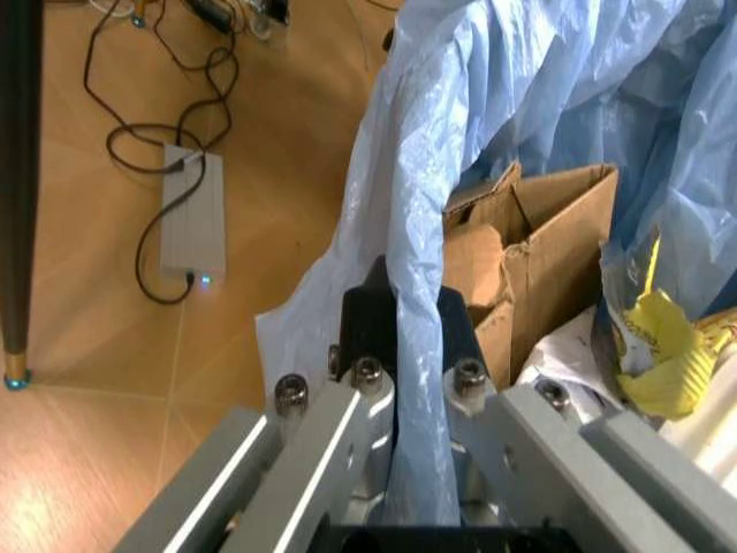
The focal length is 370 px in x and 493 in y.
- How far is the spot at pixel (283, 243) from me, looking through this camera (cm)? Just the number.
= 101.6
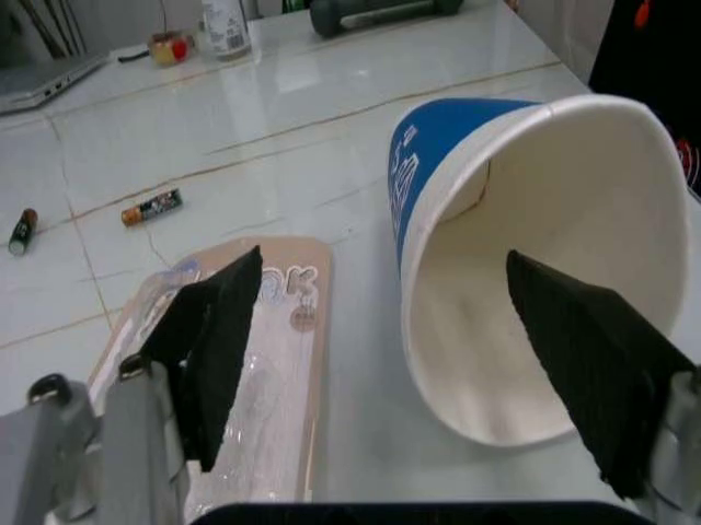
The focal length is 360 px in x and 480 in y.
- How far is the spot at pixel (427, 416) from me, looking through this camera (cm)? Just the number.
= 14.1
